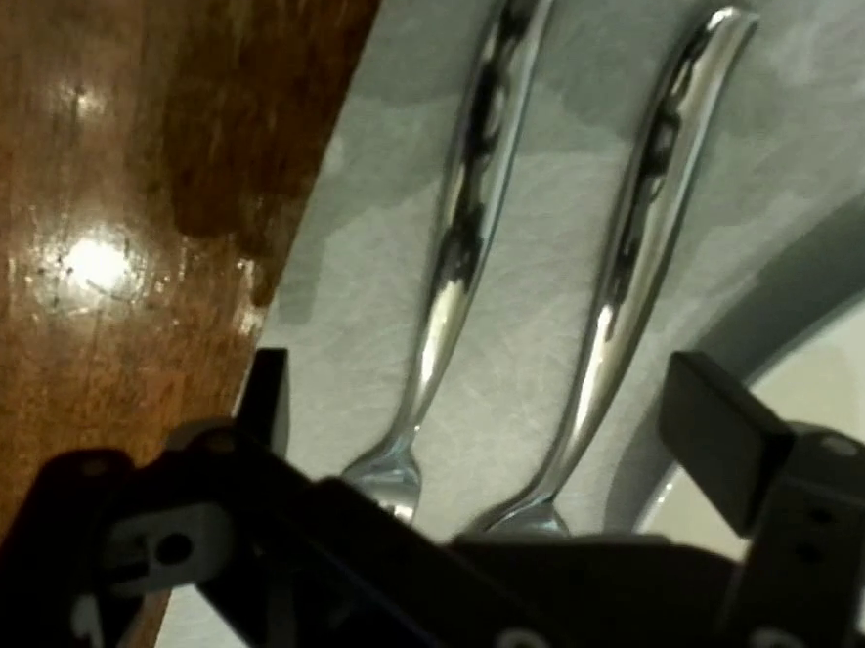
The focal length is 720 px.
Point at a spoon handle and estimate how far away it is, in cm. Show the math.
Position in the image: (653, 194)
Endpoints: (544, 500), (724, 5)
Size in pixels = √((724 - 544)² + (500 - 5)²) = 527 px
Real size ≈ 13.9 cm
Distance = focal length × real size / size in pixels = 720 × 13.9 / 527 = 19.0 cm
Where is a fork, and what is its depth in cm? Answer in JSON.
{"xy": [384, 473], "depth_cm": 20.5}
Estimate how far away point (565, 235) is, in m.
0.178
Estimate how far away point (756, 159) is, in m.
0.174
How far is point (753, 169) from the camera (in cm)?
17.6
